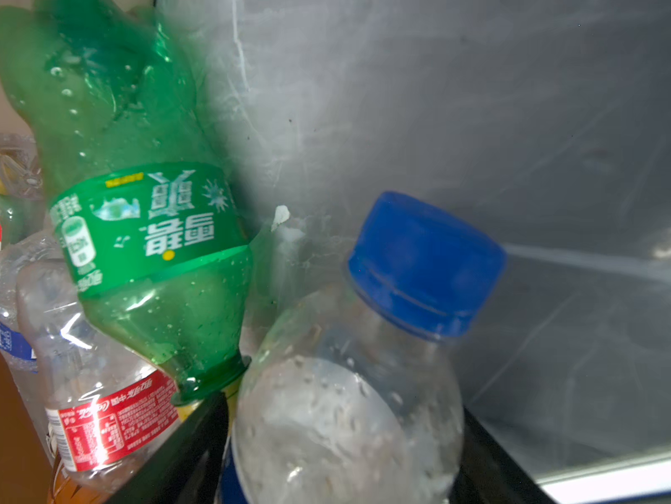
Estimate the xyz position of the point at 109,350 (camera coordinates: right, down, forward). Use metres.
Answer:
(-0.118, 0.048, 0.146)

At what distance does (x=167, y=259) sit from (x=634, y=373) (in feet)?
0.427

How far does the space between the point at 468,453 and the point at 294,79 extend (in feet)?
0.399

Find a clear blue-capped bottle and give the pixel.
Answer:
(351, 383)

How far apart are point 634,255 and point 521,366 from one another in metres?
0.040

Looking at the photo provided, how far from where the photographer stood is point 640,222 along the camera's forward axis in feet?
0.228

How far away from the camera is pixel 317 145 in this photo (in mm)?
107

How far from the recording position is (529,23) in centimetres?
7.1

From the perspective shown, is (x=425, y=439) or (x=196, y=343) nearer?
(x=425, y=439)

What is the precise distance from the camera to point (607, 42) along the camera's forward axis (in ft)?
0.215

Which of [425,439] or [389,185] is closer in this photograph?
[425,439]

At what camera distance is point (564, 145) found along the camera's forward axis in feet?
0.239

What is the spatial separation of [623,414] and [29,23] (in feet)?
0.669

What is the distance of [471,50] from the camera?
78mm

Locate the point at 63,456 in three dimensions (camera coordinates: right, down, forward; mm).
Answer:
(-138, 97, 143)

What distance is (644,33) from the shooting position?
2.47 inches

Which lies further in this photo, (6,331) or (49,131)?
(6,331)

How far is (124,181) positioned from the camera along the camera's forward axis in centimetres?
8.2
